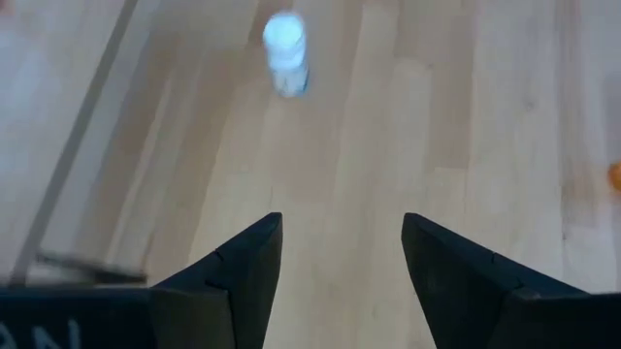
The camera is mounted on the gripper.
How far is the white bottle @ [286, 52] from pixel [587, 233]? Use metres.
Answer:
0.353
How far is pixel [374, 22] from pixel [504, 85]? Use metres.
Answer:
0.176
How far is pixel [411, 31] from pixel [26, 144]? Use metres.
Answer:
0.405
